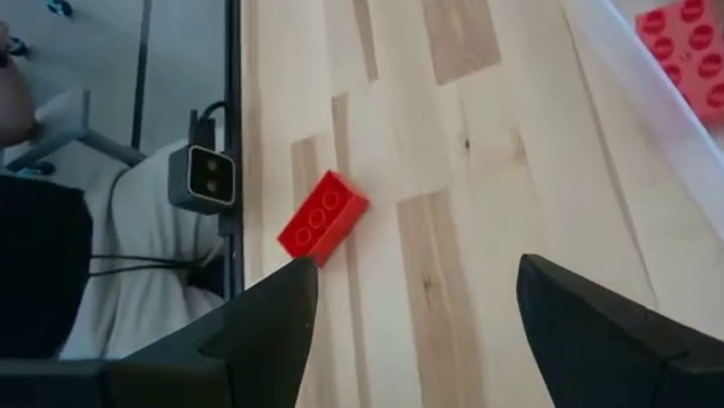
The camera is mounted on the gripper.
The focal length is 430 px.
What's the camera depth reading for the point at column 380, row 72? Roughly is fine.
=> Roughly 0.33m
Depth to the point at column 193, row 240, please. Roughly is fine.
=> Roughly 0.74m
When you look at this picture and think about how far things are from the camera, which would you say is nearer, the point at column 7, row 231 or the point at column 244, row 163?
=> The point at column 244, row 163
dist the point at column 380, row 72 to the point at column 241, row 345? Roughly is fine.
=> Roughly 0.29m
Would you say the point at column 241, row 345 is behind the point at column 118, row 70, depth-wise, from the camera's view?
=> No
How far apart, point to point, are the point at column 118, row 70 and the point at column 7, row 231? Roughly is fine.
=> Roughly 1.90m
